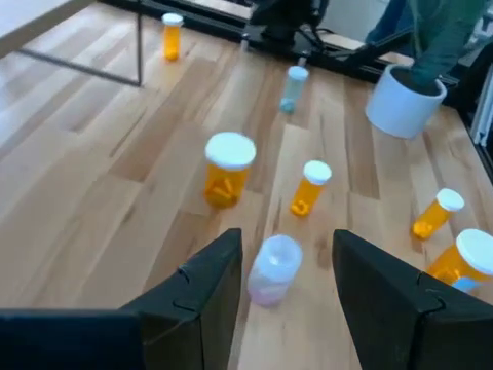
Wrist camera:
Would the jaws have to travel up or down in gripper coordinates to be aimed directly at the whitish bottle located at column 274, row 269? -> down
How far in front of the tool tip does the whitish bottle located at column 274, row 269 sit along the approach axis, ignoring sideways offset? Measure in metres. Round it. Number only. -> 0.12
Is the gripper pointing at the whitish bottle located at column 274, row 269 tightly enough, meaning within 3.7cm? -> nope
